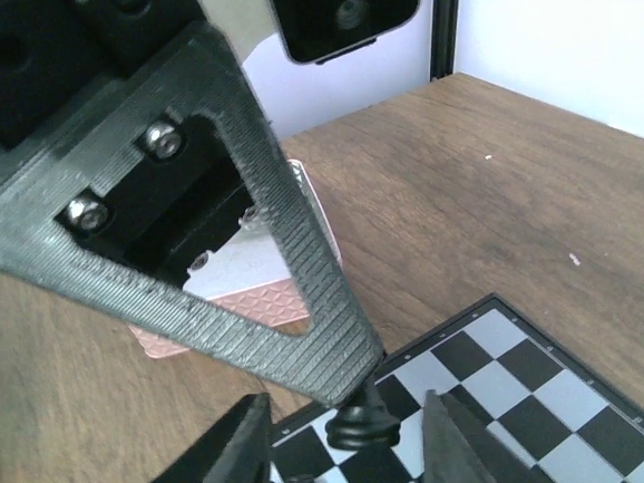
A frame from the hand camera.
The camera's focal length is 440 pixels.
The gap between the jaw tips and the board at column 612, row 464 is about 23 cm.
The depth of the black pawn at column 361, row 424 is 9 cm.
